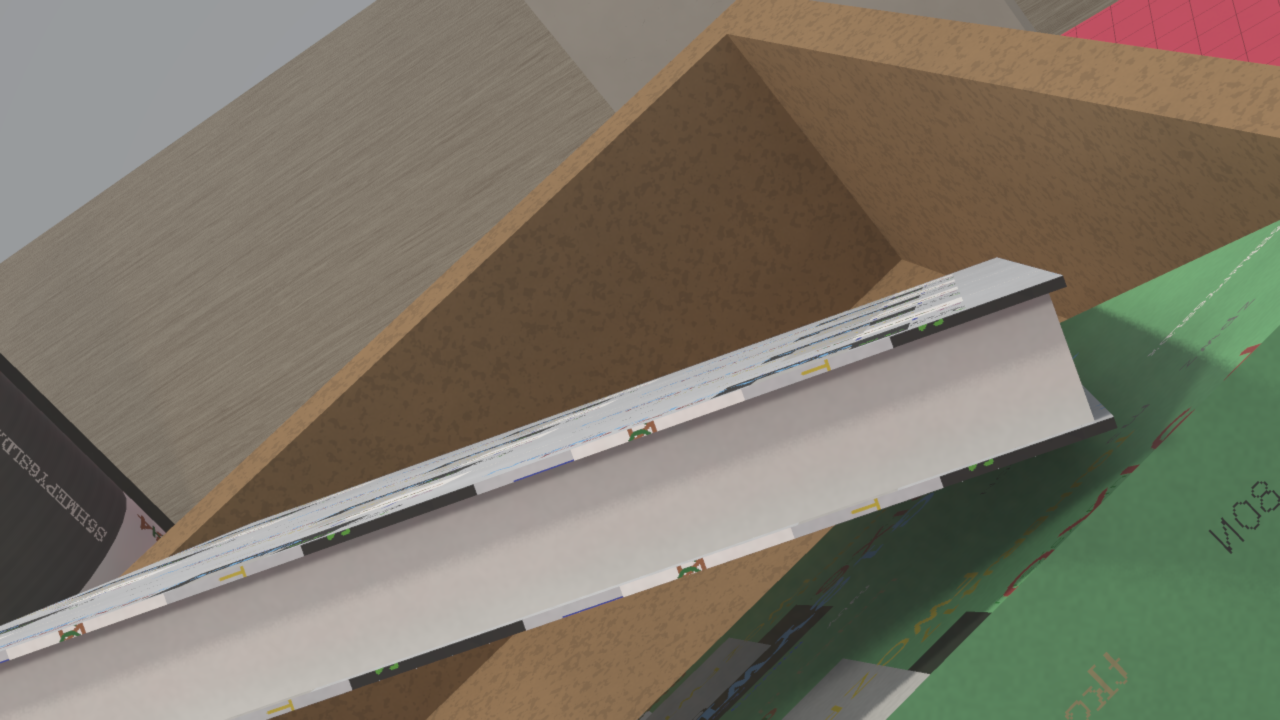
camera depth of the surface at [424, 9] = 484 cm.
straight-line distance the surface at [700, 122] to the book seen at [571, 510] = 33 cm.
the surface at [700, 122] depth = 51 cm.
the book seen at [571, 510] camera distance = 19 cm.
